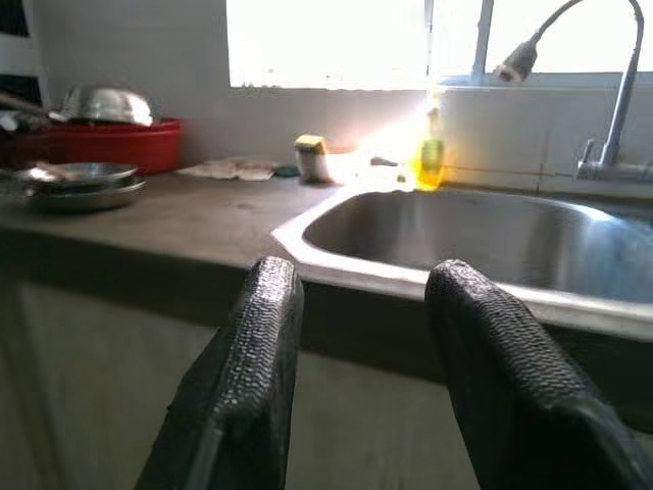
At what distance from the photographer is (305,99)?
3.057 feet

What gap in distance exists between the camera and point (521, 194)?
2.604 ft

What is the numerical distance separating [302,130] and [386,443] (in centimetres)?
70.7

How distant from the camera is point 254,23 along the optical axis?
3.258 ft

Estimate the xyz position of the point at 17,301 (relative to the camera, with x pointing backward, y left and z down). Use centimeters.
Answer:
(-61.9, 46.2, 9.1)

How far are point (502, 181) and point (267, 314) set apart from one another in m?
0.851

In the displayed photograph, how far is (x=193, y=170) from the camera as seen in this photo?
0.930 meters

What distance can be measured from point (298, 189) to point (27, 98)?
89.5 centimetres

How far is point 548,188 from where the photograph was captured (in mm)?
803

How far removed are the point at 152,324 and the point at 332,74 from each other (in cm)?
70.7

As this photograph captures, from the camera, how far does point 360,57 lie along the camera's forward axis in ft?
3.074

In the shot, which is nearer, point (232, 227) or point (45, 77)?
point (232, 227)

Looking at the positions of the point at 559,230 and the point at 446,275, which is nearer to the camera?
the point at 446,275

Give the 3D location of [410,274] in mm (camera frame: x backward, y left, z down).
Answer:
(-401, -81, 32)

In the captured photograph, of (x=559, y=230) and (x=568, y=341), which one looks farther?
(x=559, y=230)

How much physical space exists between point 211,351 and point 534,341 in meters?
0.051

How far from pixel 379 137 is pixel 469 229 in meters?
0.274

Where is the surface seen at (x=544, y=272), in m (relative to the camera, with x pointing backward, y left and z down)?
(-0.729, -0.383, 0.055)

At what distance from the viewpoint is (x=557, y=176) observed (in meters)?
0.791

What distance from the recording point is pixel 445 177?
86.9 centimetres

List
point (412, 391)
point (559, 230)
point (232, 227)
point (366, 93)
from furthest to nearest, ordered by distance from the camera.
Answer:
1. point (366, 93)
2. point (559, 230)
3. point (232, 227)
4. point (412, 391)

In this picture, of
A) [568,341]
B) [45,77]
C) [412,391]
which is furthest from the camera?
[45,77]

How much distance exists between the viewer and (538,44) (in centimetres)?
55.7
